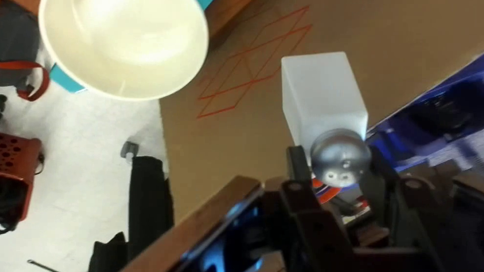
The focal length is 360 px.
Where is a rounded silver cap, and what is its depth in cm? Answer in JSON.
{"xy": [339, 156], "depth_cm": 14.8}
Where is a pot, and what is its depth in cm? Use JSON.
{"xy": [127, 30], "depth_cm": 33.7}
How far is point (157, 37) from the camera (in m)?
0.34
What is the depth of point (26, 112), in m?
1.24
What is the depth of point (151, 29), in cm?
33.9
